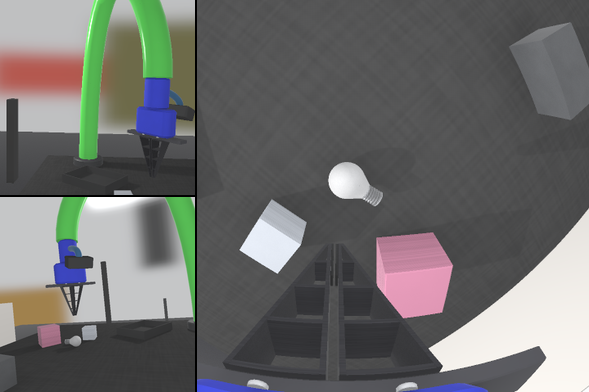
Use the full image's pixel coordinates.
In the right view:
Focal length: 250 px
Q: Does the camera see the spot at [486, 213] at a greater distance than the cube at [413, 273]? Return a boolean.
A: True
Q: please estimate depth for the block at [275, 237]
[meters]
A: ~0.158 m.
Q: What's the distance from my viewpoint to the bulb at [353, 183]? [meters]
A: ~0.164 m.
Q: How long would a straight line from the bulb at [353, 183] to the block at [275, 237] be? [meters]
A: ~0.065 m.
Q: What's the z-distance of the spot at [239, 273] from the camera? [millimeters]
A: ~201 mm.
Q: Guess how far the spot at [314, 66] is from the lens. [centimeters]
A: ~15.3 cm.
